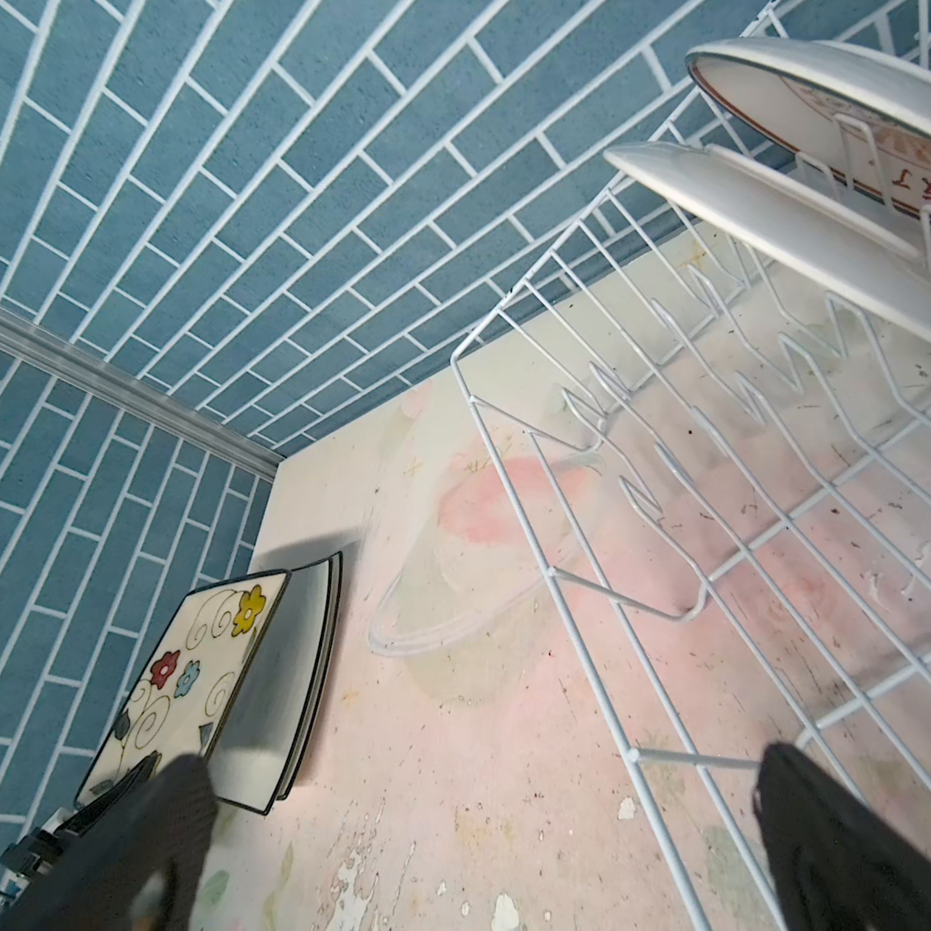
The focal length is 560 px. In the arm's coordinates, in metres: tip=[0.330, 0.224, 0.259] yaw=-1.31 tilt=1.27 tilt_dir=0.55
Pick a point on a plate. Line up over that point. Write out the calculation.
Plate: pixel (790, 106)
Spot straight below the gripper: (866, 875)
Offset right in the image ≈ 0.121 m, ignoring height (the point only appears left of the landing spot because of the viewpoint)
Offset up in the image ≈ 0.328 m
Image right, in the arm's axes = (cos(yaw), sin(yaw)) = (cos(-1.31), sin(-1.31)) = (0.258, -0.966)
Image up, in the arm's axes = (-sin(yaw), cos(yaw)) = (0.966, 0.258)
Move = offset right * image right + offset up * image up = 0.121 * (0.258, -0.966) + 0.328 * (0.966, 0.258) = (0.348, -0.032) m
New position = tip + move = (0.330, 0.224) + (0.348, -0.032) = (0.678, 0.192) m
Distance to move = sqrt(0.348^2 + (-0.032)^2) = 0.349 m
Lined up already (within 0.02 m)? 0.349 >= 0.02, so no
